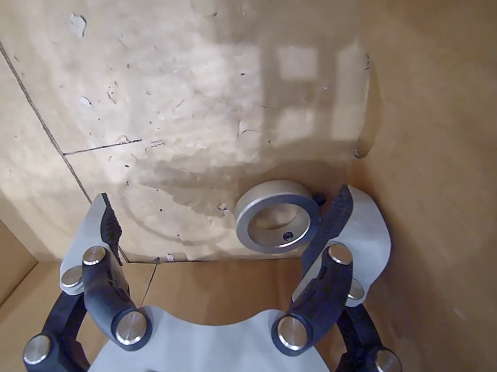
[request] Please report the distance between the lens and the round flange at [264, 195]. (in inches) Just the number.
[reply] 5.3
